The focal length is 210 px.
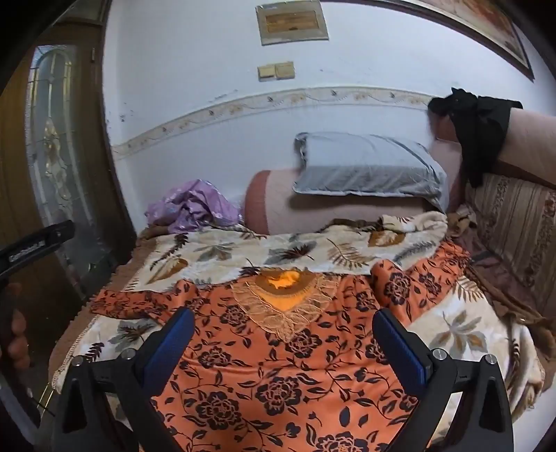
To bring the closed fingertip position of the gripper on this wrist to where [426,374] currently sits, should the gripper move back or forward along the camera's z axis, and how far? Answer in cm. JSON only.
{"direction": "back", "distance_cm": 7.1}

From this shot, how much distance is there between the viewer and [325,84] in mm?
792

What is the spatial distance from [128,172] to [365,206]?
4.428ft

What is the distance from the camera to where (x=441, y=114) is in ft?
2.323

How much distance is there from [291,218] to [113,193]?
1061 mm

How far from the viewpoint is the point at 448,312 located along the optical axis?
381 millimetres

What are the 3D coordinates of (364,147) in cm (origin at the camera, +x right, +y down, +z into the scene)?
(35.7, -41.7, 80.0)

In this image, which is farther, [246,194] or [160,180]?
[160,180]

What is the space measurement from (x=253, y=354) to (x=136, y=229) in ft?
3.891

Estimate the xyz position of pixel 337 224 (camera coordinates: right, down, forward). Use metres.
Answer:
(0.215, -0.074, 0.790)

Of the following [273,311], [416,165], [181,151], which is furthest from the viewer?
[181,151]

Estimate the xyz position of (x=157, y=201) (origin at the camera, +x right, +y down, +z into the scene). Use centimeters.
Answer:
(-77.6, -26.8, 115.0)

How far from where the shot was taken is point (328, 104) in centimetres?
83.8

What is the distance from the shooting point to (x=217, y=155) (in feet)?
3.292

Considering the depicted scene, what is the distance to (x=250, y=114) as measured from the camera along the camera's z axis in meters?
0.899

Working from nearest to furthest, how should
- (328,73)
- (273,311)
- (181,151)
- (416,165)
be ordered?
(273,311) < (416,165) < (328,73) < (181,151)

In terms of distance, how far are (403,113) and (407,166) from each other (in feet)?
1.415

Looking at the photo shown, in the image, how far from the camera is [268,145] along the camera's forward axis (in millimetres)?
959

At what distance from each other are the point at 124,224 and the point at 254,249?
0.895 meters

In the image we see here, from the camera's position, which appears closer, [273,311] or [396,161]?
[273,311]

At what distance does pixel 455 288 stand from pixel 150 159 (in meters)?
1.534

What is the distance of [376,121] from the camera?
839 mm

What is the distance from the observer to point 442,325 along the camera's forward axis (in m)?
0.357

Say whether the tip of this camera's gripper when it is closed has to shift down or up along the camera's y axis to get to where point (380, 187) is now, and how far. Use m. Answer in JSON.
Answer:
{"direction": "up", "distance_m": 0.234}

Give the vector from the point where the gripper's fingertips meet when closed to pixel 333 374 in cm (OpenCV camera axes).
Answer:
(8.9, 18.8, 17.9)

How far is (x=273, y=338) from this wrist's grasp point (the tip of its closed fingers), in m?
0.338

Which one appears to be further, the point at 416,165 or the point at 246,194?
the point at 246,194
